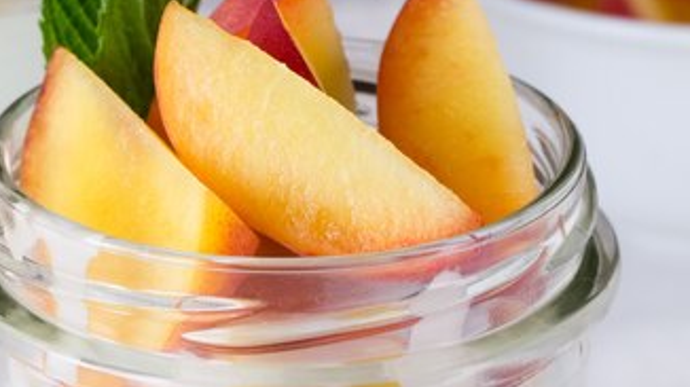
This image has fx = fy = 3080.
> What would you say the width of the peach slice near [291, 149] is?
19mm
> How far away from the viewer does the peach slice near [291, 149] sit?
396mm
